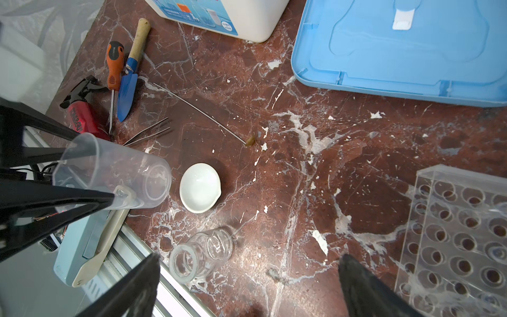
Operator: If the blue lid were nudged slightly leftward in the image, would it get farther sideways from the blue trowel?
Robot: no
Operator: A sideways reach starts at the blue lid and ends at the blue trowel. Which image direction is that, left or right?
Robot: left
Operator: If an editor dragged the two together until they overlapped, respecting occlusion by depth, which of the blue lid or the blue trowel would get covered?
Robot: the blue trowel
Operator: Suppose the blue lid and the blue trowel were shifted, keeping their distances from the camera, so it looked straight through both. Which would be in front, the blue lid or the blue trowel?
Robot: the blue lid
